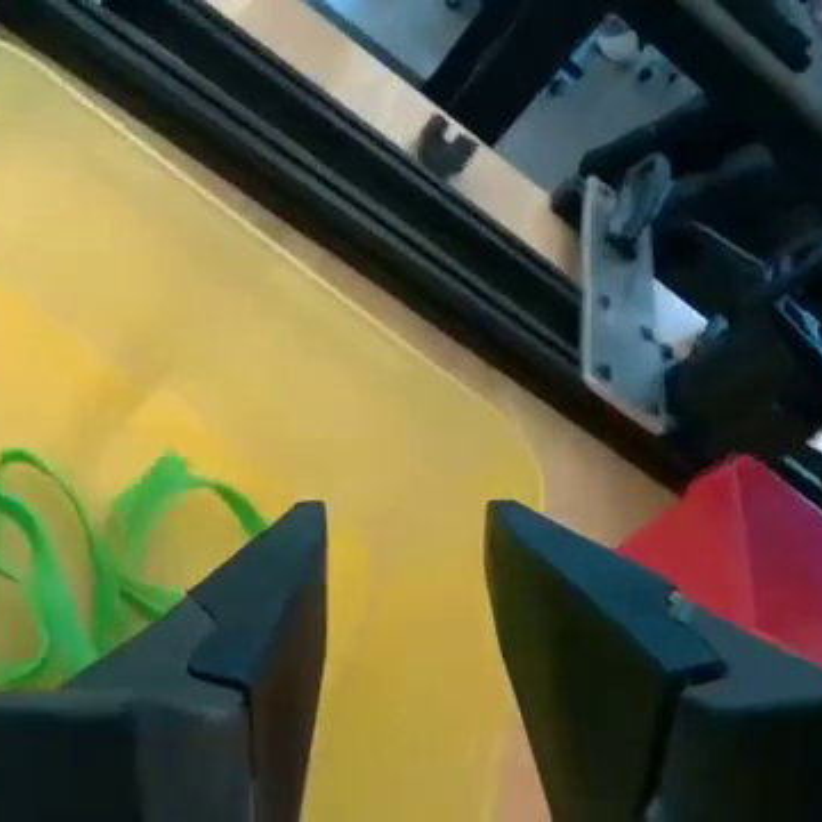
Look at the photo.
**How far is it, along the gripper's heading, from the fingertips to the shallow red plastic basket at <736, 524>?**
4.7 inches.

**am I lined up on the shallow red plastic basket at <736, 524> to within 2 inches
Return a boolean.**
False

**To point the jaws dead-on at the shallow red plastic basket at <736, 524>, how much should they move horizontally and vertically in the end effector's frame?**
Right by 4.7 inches and down by 2.4 inches.

